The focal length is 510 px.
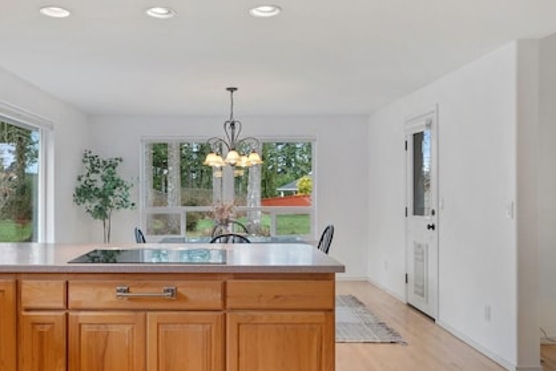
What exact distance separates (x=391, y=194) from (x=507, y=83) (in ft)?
8.62

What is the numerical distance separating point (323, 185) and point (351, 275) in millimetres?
1344

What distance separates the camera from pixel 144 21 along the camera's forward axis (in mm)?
3078

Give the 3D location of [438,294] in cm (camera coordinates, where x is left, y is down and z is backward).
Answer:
(-150, 103, -498)

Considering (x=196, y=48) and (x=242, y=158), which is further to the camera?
(x=242, y=158)

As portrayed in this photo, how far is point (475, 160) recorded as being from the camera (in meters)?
4.30

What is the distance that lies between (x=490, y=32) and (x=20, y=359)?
3.42m

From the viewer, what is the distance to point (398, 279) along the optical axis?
20.1 feet

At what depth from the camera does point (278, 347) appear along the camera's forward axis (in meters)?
2.47

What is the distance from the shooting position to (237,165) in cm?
495

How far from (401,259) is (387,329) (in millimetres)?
1410

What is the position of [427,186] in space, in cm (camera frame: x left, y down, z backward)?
(-149, 2, -529)

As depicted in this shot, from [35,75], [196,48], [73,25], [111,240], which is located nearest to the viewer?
[73,25]

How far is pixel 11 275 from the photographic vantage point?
2.35 metres

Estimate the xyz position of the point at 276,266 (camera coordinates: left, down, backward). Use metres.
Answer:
(0.01, 0.39, -2.45)

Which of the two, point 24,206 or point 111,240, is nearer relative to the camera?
point 24,206

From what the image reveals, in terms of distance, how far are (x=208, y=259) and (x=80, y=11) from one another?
1.62 meters

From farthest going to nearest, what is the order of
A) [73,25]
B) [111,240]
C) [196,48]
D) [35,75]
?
[111,240], [35,75], [196,48], [73,25]

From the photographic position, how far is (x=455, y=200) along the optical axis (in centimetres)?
464

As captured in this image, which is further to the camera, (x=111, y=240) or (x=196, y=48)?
(x=111, y=240)

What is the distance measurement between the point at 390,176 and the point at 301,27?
3.45 m

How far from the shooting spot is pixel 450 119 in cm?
480

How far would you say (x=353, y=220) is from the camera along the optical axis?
7307 millimetres
